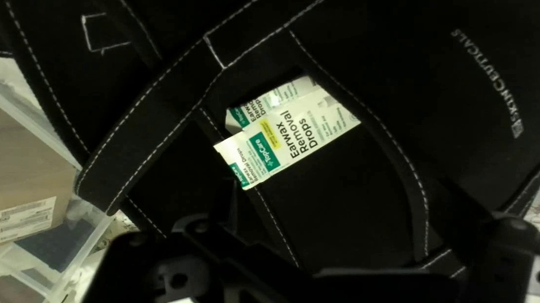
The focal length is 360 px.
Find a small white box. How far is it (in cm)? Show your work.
Location: (294, 134)
Edge pixels: (231, 167), (339, 103)
Size in pixels = sqrt((339 - 231)^2 + (167 - 103)^2) = 126 px
True size: about 8.8 cm
Depth = focal length * true size / size in pixels = 360 * 8.8 / 126 = 25.1 cm
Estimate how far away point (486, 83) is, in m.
0.223
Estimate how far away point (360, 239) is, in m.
0.271
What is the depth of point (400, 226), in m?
0.262
